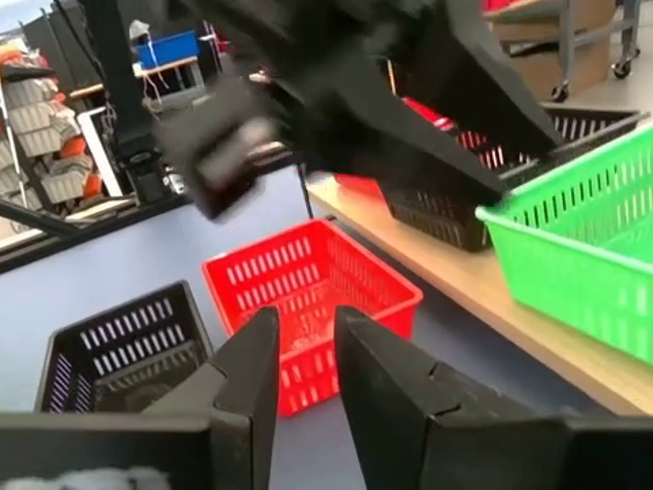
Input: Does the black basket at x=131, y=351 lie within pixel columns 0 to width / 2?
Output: Yes.
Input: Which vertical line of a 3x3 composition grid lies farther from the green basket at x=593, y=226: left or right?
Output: Left.
